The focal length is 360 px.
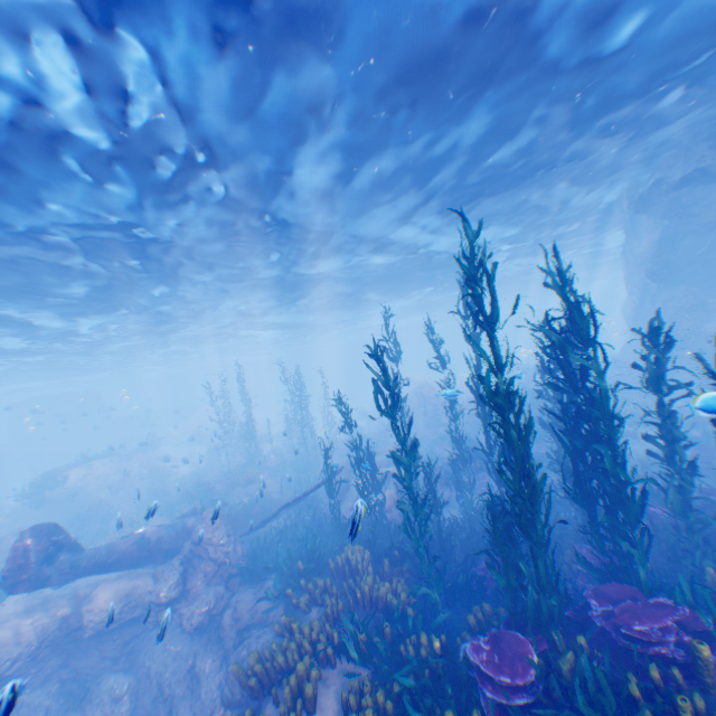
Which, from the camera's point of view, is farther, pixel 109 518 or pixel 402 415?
pixel 109 518

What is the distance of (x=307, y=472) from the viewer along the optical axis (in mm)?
23656

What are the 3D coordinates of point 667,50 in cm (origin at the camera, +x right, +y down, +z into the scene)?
(772, -766, 893)

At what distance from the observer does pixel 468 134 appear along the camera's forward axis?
10.8 metres

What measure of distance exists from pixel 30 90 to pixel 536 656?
13516mm

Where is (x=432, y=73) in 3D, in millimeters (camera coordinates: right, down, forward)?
(1708, -6536, 8219)

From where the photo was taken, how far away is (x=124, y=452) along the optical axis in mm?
33281

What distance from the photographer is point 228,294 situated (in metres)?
22.8

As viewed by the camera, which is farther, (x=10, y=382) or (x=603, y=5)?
(x=10, y=382)

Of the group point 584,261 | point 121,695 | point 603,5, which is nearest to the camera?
point 603,5

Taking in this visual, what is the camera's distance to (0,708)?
13.9 feet

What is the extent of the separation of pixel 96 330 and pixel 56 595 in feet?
60.7

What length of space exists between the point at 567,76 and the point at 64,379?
5928cm

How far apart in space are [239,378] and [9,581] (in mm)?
19890

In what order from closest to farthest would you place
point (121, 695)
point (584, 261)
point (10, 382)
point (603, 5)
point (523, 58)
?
point (603, 5)
point (523, 58)
point (121, 695)
point (584, 261)
point (10, 382)

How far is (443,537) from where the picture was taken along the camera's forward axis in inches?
399

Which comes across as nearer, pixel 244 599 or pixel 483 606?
pixel 483 606

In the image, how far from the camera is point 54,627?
11492 mm

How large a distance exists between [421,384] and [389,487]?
15.6 metres

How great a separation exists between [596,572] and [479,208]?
14.7 metres

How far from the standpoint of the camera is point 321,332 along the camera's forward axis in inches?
1959

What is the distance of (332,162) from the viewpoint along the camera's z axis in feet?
35.8

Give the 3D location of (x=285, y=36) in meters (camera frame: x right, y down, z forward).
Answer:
(-1.35, -6.01, 6.69)
